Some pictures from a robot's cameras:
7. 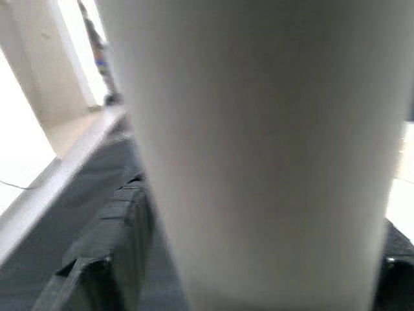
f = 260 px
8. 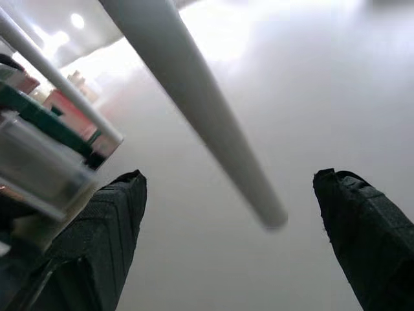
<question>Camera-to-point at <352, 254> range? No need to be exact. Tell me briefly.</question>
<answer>The depth of the point at <352, 254> is 3 inches.</answer>
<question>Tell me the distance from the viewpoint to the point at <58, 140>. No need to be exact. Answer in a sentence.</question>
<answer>The estimated depth of the point at <58, 140> from the camera is 32 inches.</answer>
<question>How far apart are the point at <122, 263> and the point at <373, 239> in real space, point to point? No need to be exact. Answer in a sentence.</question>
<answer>The vector from the point at <122, 263> to the point at <373, 239> has a length of 3 inches.</answer>
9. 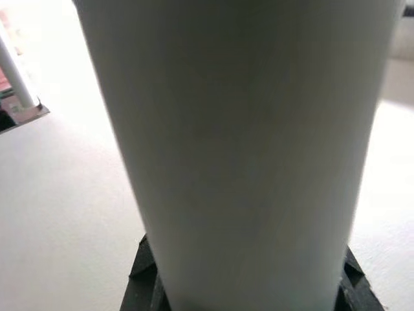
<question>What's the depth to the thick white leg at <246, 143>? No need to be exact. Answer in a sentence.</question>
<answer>The thick white leg at <246, 143> sits 2 inches from the camera.</answer>
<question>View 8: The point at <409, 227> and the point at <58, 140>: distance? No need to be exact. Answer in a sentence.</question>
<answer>distance from the point at <409, 227> to the point at <58, 140> is roughly 36 inches</answer>
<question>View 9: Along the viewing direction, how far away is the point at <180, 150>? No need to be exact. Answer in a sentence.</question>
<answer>The distance between the lens and the point at <180, 150> is 2 inches.</answer>
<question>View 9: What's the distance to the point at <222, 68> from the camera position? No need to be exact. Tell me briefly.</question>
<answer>The point at <222, 68> is at a depth of 2 inches.</answer>
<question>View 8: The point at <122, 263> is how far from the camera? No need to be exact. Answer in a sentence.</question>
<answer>Relative to the camera, the point at <122, 263> sits at a depth of 3 inches.</answer>
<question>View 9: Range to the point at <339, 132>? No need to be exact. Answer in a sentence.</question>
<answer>From where the picture was taken, the point at <339, 132> is about 2 inches away.</answer>
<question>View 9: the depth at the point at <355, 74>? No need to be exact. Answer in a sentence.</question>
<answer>The point at <355, 74> lies at roughly 2 inches from the camera.</answer>
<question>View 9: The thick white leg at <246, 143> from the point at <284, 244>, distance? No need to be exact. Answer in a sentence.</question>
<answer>The distance separating the thick white leg at <246, 143> and the point at <284, 244> is roughly 1 inch.</answer>
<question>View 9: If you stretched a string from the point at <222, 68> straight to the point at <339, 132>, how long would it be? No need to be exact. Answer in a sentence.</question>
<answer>The actual distance between the point at <222, 68> and the point at <339, 132> is close to 1 inch.</answer>
